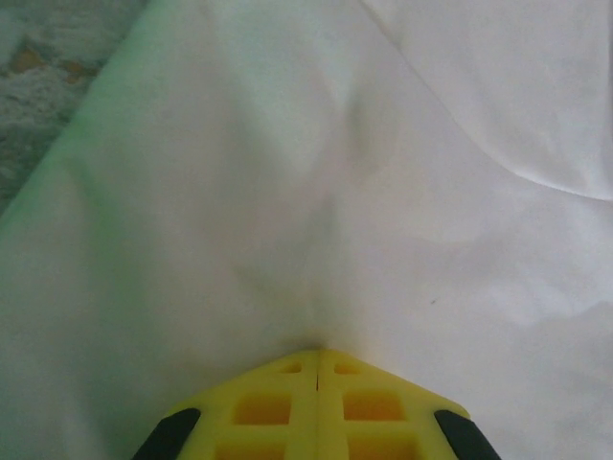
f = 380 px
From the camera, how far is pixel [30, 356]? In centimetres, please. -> 6.7
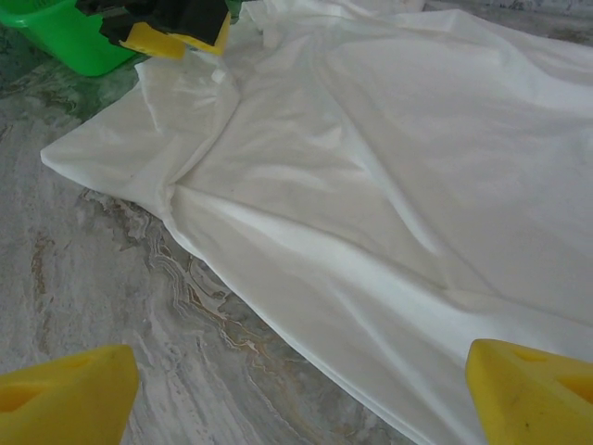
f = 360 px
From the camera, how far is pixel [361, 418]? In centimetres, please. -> 20.0
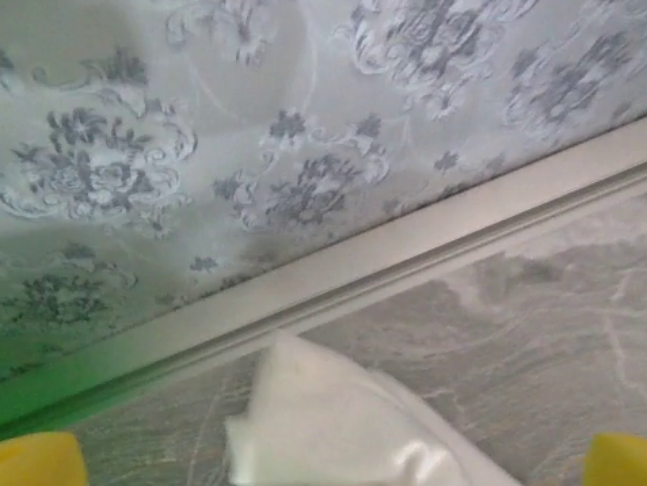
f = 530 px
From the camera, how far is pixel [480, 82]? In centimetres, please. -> 19.2
